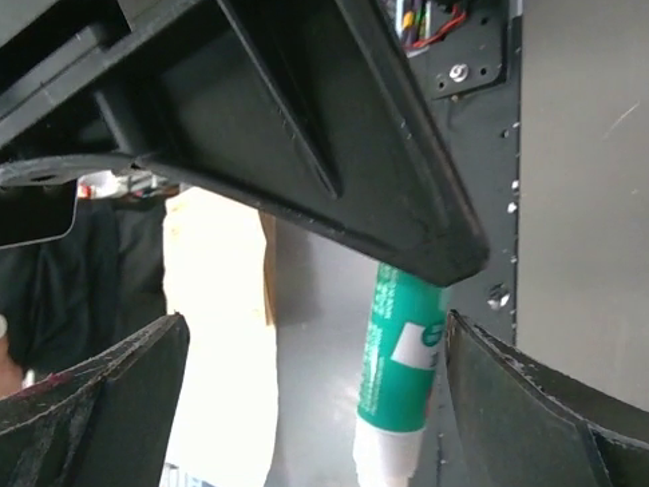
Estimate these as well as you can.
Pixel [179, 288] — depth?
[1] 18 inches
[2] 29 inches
[2] 29 inches
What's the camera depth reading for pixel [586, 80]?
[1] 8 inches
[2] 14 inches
[2] 14 inches
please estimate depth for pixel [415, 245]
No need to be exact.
5 inches
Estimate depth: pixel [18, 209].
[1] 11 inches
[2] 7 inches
[2] 7 inches
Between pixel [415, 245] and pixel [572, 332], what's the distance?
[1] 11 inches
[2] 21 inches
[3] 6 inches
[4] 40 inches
[1] 11 inches
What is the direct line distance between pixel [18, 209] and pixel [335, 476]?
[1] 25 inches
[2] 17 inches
[2] 17 inches
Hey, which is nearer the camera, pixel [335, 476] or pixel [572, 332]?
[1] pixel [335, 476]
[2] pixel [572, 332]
[2] pixel [572, 332]
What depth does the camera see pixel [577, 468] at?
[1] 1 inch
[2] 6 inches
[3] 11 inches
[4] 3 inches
[4] 3 inches
